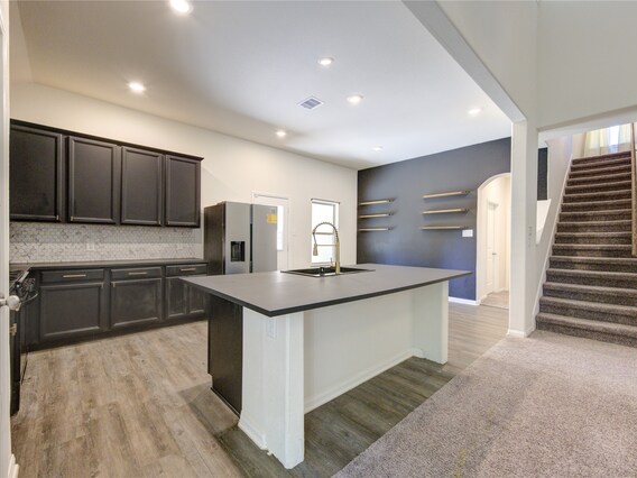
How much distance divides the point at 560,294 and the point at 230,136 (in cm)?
534

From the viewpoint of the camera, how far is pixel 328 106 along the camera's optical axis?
386cm

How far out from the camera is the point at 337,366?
224 centimetres

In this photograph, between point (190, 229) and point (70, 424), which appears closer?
point (70, 424)

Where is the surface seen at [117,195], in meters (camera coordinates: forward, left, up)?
(3.55, 2.48, 0.53)

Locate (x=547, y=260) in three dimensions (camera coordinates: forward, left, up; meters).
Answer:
(4.53, -3.30, -0.32)

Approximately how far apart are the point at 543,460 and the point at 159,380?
259 cm

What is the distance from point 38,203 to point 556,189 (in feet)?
23.8

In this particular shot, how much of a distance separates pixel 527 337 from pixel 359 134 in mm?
3589

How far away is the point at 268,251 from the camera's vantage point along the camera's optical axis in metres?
4.68

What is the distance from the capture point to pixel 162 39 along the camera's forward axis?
254 cm

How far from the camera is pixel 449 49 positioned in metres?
2.25

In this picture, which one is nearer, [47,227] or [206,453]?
[206,453]

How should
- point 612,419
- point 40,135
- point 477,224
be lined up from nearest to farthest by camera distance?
point 612,419 < point 40,135 < point 477,224

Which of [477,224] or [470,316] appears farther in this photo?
[477,224]

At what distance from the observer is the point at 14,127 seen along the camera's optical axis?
9.53ft

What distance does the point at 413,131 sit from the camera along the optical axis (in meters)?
4.84

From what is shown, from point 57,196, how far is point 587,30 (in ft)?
20.3

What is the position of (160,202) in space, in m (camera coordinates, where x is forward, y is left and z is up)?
(3.91, 2.12, 0.49)

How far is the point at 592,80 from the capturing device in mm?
3466

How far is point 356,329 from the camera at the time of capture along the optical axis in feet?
7.77

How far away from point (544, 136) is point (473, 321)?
2612 mm

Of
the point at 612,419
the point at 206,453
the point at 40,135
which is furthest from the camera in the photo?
the point at 40,135
